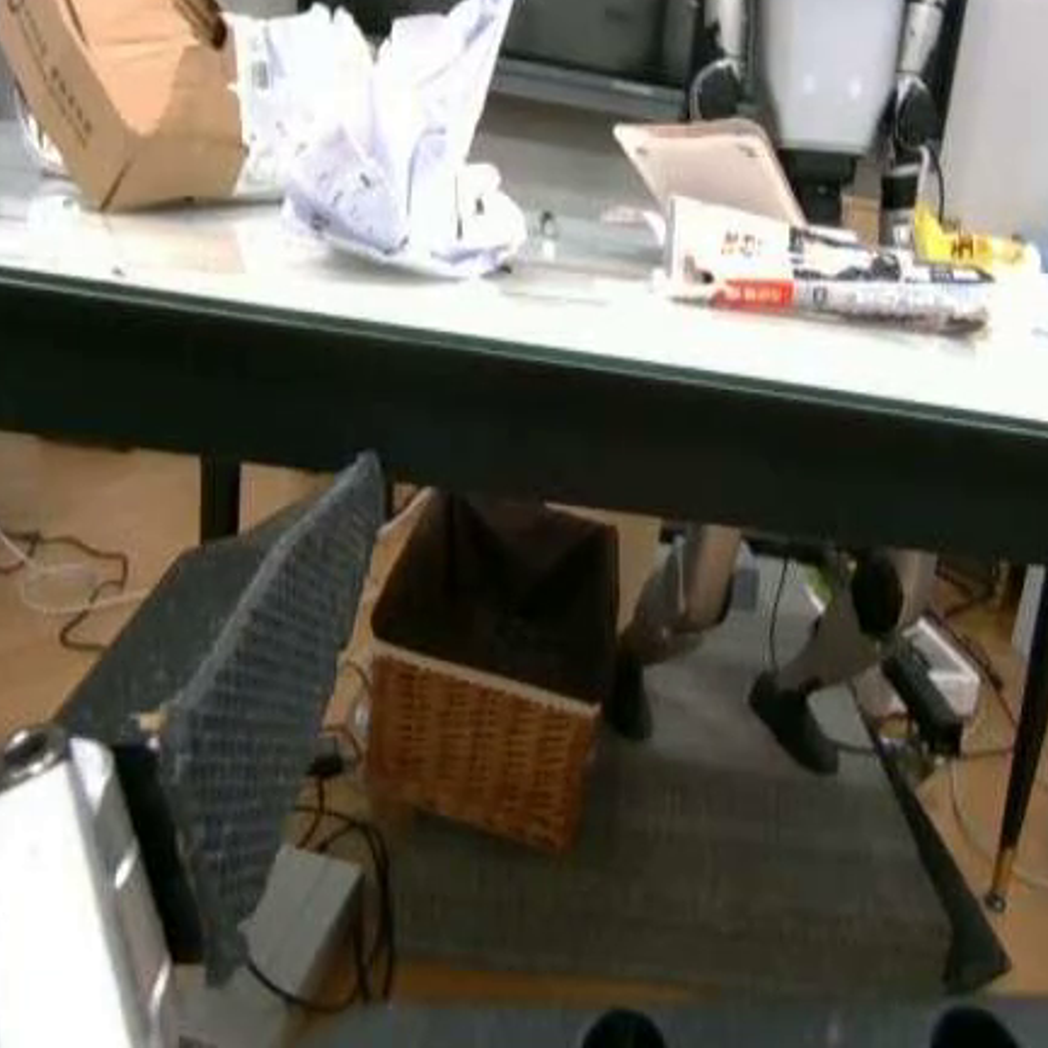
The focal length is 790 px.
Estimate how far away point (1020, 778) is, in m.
1.237
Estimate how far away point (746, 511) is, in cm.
29.2
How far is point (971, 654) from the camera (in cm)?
200.7
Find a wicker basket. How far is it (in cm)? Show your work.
Pixel: (475, 746)
Opposite edges: (372, 716), (582, 781)
Apparent size = √((582 − 372)² + (781 − 716)²) = 220 px
Physical size ≈ 28.8 cm
Depth = focal length × physical size ÷ apparent size = 790 × 28.8 ÷ 220 = 103.4 cm
